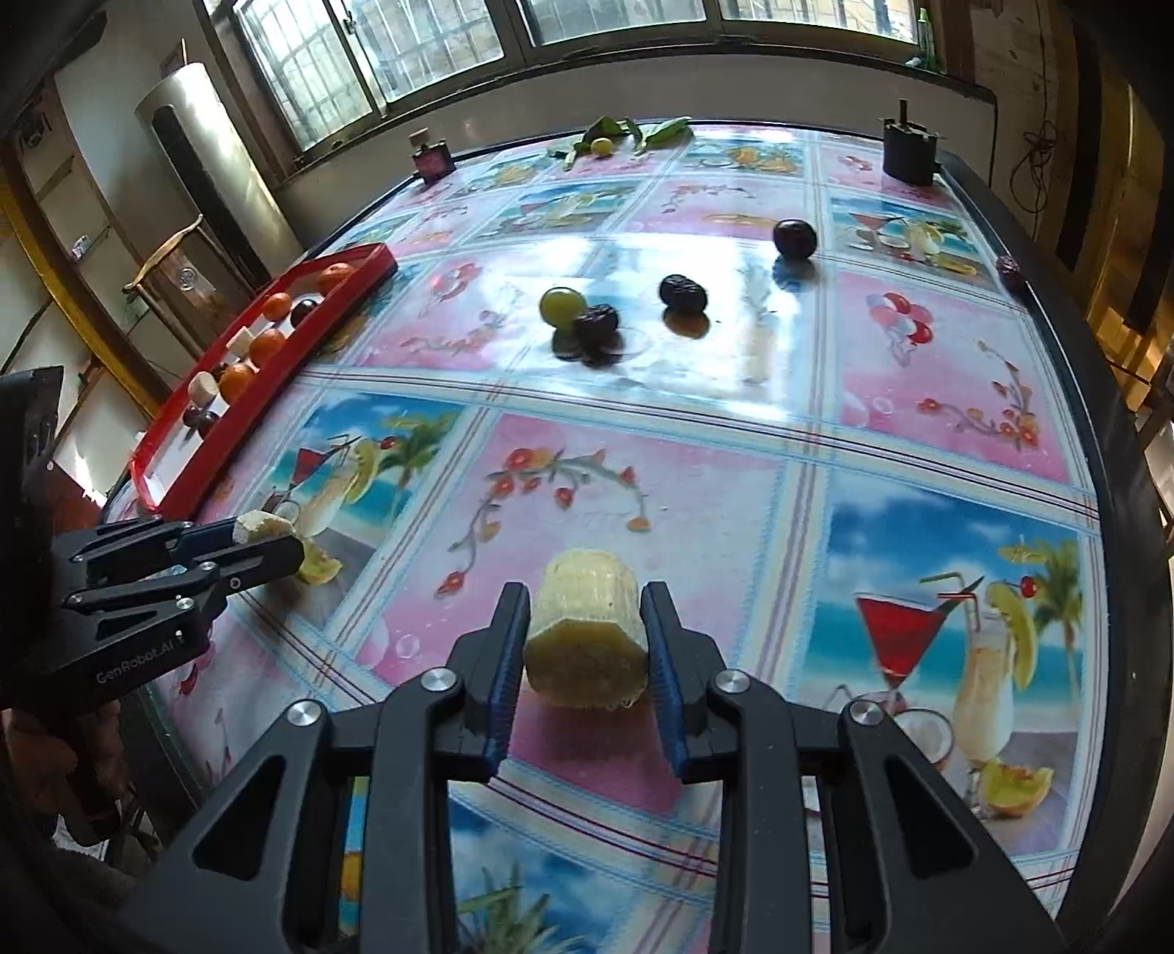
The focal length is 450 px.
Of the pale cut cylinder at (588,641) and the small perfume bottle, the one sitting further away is the small perfume bottle.
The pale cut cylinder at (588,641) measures 2.6 centimeters across.
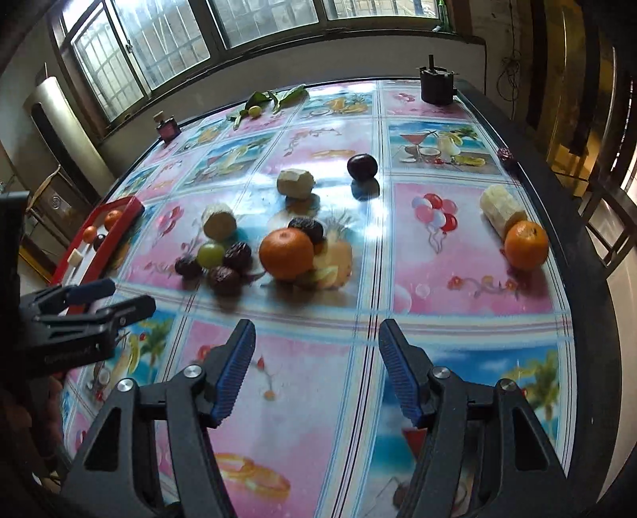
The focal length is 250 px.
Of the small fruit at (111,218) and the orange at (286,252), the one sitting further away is the small fruit.
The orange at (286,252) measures 3.6 centimeters across.
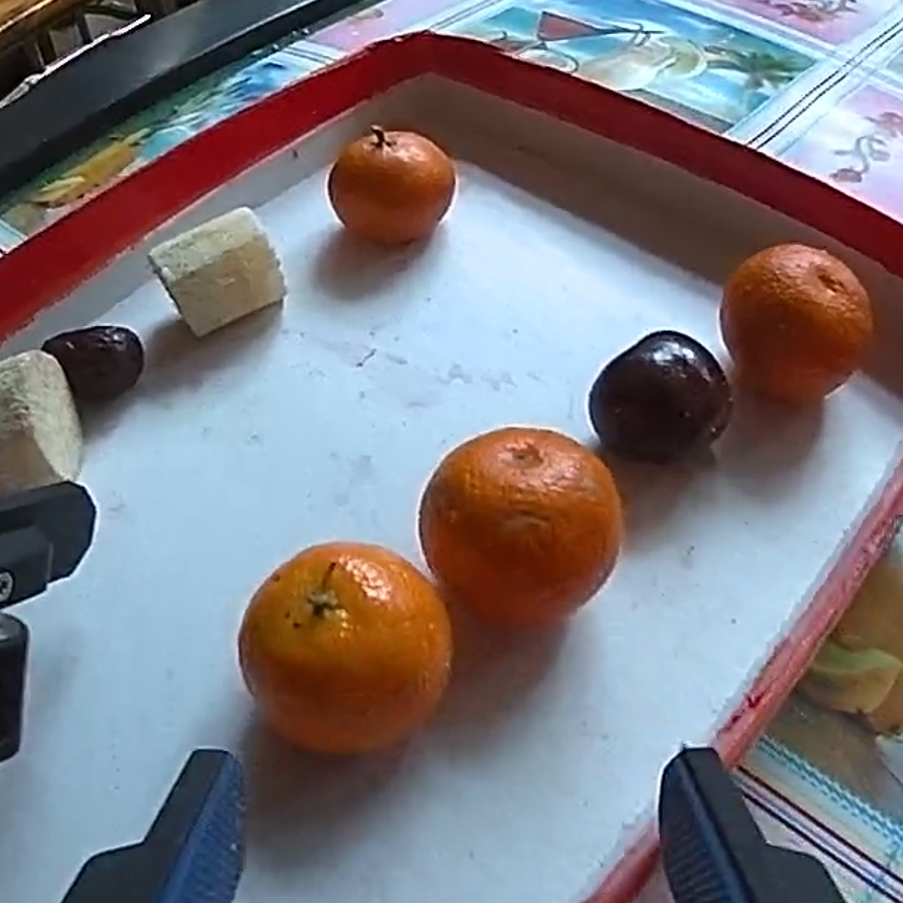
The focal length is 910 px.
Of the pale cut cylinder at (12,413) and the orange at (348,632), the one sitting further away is the pale cut cylinder.
